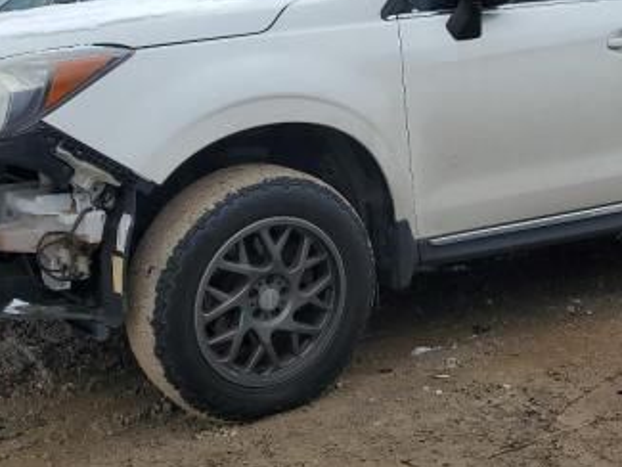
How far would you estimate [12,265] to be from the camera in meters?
2.96

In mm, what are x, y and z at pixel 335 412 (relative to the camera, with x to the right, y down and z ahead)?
(80, 563, 3236)

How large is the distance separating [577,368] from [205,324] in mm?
1390

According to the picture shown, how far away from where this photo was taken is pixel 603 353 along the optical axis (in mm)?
3730

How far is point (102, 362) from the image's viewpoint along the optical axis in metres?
3.78

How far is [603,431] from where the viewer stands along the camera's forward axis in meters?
3.06

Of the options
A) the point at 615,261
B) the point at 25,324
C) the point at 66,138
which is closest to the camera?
the point at 66,138

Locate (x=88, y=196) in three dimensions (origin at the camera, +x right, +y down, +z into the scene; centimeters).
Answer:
(-63, -11, 288)

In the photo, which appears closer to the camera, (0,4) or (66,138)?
(66,138)

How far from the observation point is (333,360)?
128 inches

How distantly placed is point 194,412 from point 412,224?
94 cm

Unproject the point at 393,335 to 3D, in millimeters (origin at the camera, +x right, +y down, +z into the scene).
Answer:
(323, 399, 3978)

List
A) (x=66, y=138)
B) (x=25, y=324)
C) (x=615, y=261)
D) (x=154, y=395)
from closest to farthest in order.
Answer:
(x=66, y=138) < (x=154, y=395) < (x=25, y=324) < (x=615, y=261)

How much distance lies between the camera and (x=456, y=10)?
3363 mm

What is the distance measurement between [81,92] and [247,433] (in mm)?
1126

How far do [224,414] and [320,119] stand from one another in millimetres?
942

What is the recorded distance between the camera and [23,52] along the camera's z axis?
2826 millimetres

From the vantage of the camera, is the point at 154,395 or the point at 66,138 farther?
the point at 154,395

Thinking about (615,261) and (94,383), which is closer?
(94,383)

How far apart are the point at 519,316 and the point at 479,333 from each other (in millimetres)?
286

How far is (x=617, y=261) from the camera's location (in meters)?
4.99

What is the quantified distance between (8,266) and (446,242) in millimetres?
1446

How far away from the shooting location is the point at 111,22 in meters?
2.98
